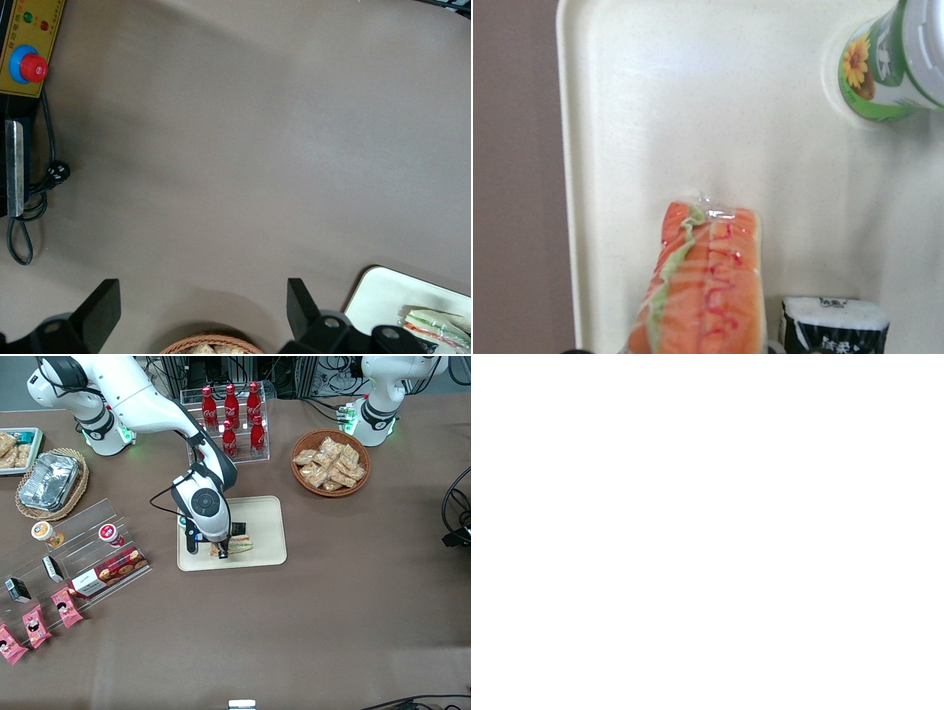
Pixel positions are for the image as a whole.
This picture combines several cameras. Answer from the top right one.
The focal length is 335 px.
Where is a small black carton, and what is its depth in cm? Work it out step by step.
Pixel: (837, 335)
Edges: (779, 324), (885, 343)
Apparent size = √((885 − 779)² + (343 − 324)²) = 108 px
Physical size ≈ 5.4 cm
Depth = focal length × physical size ÷ apparent size = 335 × 5.4 ÷ 108 = 16.8 cm
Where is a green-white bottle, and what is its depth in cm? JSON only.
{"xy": [901, 61], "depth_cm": 11.4}
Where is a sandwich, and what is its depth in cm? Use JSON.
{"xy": [701, 296], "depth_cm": 10.7}
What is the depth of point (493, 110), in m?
0.170
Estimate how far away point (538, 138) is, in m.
0.173
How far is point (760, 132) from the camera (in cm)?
17.7
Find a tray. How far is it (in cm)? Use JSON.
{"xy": [668, 104], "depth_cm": 17.2}
